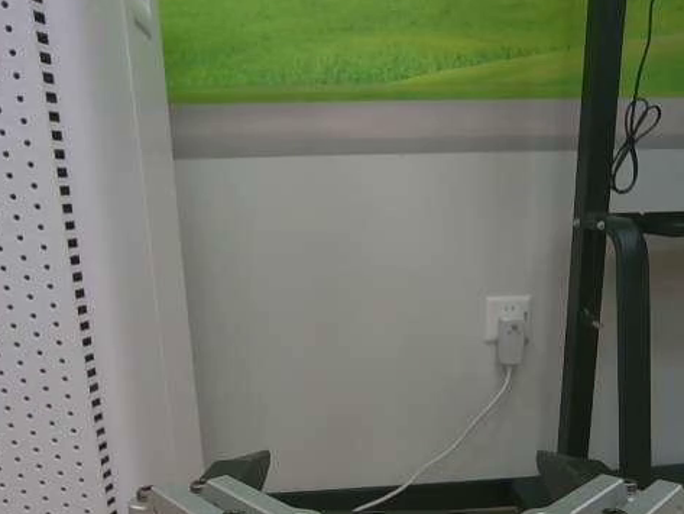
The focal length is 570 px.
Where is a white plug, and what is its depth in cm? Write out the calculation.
Position in the image: (512, 329)
Endpoints: (511, 317), (511, 365)
Apparent size = 365 - 317 = 48 px
True size ≈ 8.8 cm
Depth = focal length × true size / apparent size = 570 × 8.8 / 48 = 104.5 cm
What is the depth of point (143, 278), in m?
0.551
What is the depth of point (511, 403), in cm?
110.1
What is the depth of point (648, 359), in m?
0.785
